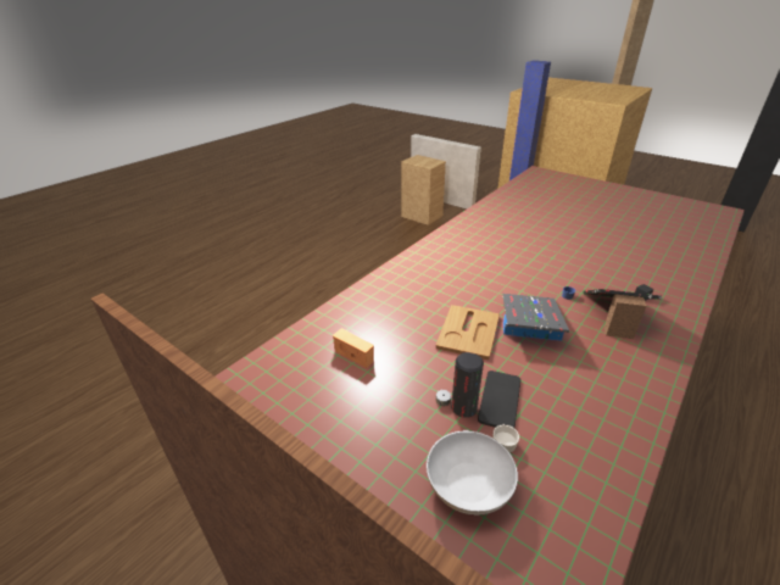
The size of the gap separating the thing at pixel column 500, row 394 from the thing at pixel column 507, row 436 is 8 mm.
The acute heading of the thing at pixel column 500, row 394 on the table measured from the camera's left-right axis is 72 degrees.
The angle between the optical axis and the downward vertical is 55 degrees.
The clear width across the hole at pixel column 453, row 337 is 42 mm.
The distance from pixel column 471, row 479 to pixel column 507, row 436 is 119 mm.
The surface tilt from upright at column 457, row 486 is 89 degrees.
